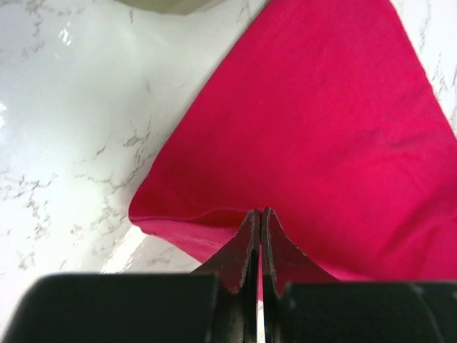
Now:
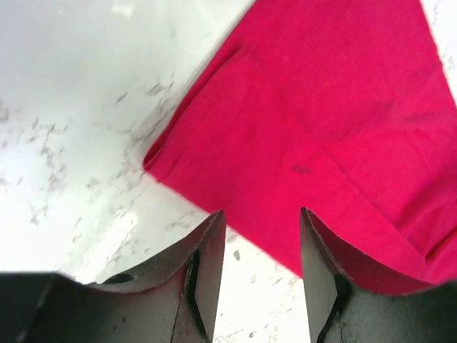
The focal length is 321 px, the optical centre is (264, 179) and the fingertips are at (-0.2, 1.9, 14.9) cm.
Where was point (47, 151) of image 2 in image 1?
[33, 204]
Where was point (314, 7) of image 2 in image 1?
[290, 50]
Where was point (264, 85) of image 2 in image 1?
[240, 129]
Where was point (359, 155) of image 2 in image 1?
[344, 184]
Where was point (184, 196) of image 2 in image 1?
[163, 236]
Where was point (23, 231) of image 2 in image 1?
[12, 276]
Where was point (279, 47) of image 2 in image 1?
[255, 92]
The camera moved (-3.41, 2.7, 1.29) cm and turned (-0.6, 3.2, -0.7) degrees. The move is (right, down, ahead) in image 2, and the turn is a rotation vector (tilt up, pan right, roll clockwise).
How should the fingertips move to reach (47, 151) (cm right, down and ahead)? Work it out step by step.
Match in image 1: (33, 204)
Lens distortion: small
With the camera's turn undone = (33, 204) rotated by (0.6, -3.2, 0.7) degrees = (5, 199)
Disparity in y = 199 − 151 = 48 px
Pixels from centre = 199 − 179 = 20 px
Depth = (focal length × move down − pixels from centre × move ahead) ÷ disparity = (321 × 2.7 − 20 × 1.29) ÷ 48 = (866.7 − 25.8) ÷ 48 = 840.9 ÷ 48 = 17.5 cm
Right of the camera ≈ -12.0 cm
Down from the camera ≈ -1.5 cm
From the fingertips = (right, down, depth) − fingertips = (-12.0, -1.5, 17.5) − (-0.2, 1.9, 14.9) = (-11.8, -3.4, 2.6) cm
Between the fingers? no
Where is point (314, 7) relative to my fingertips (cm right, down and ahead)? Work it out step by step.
Match in image 1: (290, 50)
Lens distortion: small
With the camera's turn undone = (290, 50) rotated by (0.6, -3.2, 0.7) degrees = (274, 47)
Disparity in x = 274 − 314 = -40 px
Pixels from centre = 274 − 264 = 10 px
Depth = (focal length × move right − pixels from centre × move ahead) ÷ disparity = (321 × (-3.41) − 10 × 1.29) ÷ (-40) = (-1094.61 − 12.9) ÷ (-40) = -1107.51 ÷ (-40) = 27.7 cm
Right of the camera ≈ 4.4 cm
Down from the camera ≈ -15.0 cm
From the fingertips = (right, down, depth) − fingertips = (4.4, -15.0, 27.7) − (-0.2, 1.9, 14.9) = (4.6, -16.9, 12.8) cm
Between the fingers? no
